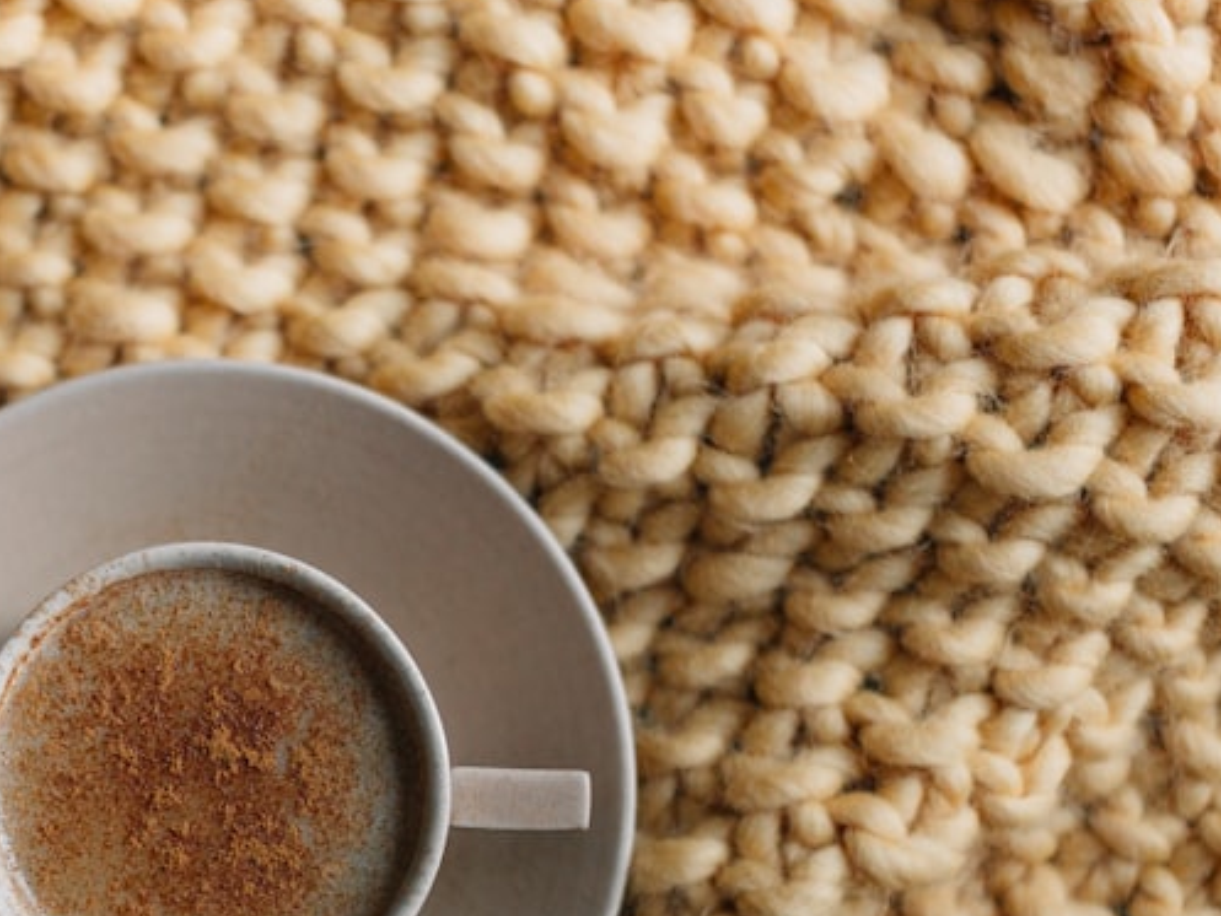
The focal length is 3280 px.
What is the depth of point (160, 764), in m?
0.543
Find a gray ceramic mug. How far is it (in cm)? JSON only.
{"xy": [416, 794], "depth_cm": 54.0}
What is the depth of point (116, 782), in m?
0.542
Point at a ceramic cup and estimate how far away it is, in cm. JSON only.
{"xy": [219, 789], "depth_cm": 54.2}
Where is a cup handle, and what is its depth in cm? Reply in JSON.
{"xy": [519, 799], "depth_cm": 54.6}
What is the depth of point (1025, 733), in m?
0.580
